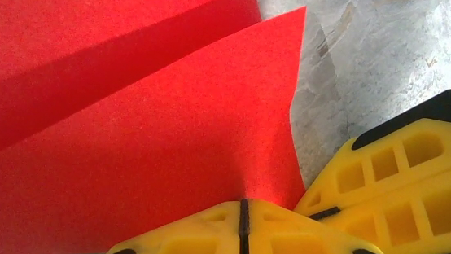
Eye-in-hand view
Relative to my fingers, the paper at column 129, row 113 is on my left.
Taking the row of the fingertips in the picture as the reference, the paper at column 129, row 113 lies above it.
